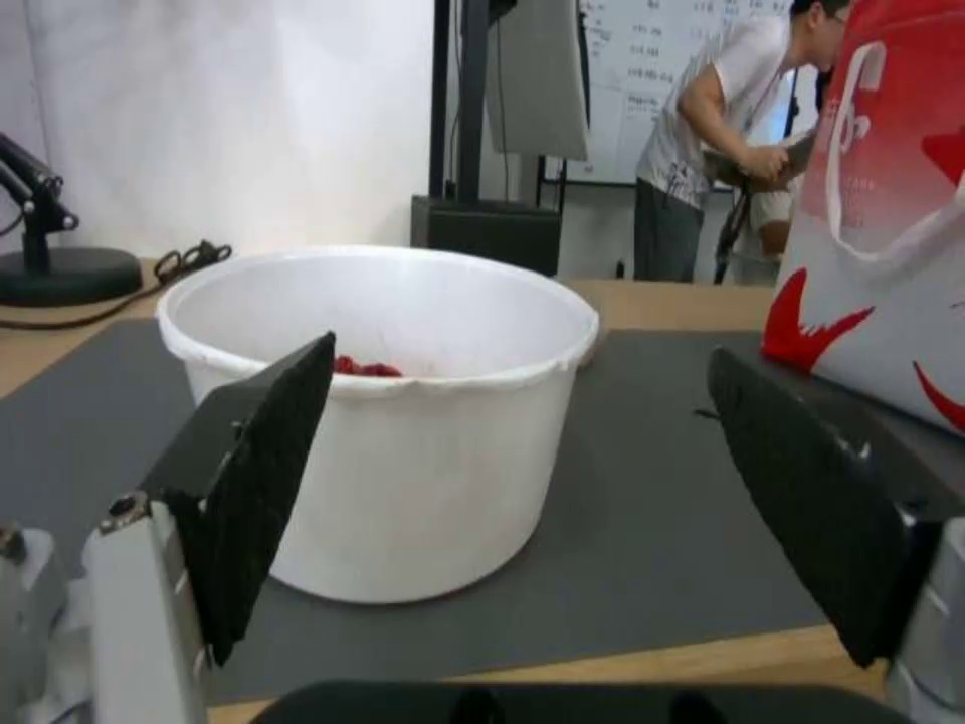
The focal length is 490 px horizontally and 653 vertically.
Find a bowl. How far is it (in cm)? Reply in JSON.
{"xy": [402, 423], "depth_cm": 18.1}
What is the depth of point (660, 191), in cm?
196.8
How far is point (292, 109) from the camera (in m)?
0.75
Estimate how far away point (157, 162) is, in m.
0.73
